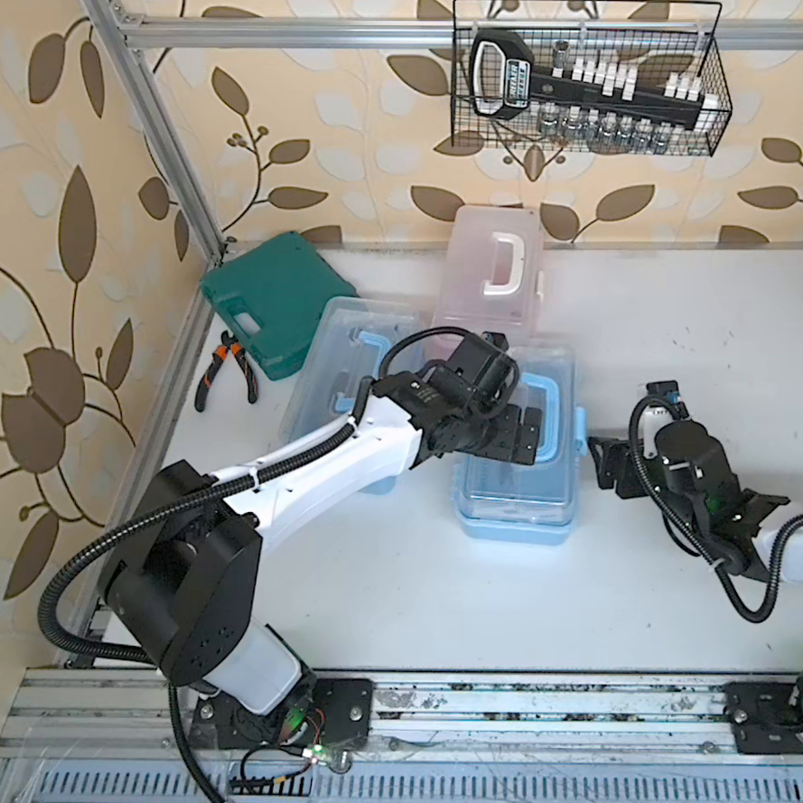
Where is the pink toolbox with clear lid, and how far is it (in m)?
(492, 274), 1.023 m
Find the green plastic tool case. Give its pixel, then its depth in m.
(284, 285), 1.112 m
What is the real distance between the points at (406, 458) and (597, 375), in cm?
57.3
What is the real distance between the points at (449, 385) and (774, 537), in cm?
33.8
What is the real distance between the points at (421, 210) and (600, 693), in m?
0.803
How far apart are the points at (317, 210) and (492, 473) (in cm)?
58.2
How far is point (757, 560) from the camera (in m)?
0.637
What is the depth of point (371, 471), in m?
0.557
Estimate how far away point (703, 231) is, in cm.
123.6
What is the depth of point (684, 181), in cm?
114.5
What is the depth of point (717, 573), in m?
0.652
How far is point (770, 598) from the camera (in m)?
0.587
